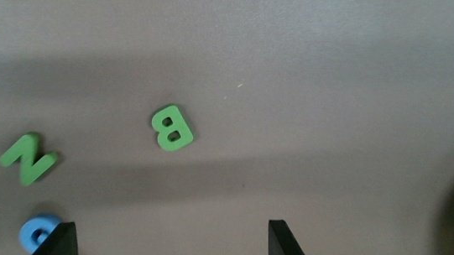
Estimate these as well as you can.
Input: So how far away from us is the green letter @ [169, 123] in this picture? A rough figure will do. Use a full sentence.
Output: The camera is separated from the green letter @ [169, 123] by 24 cm.
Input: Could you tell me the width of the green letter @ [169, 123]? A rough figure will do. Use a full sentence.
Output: The green letter @ [169, 123] is approximately 2 cm in width.
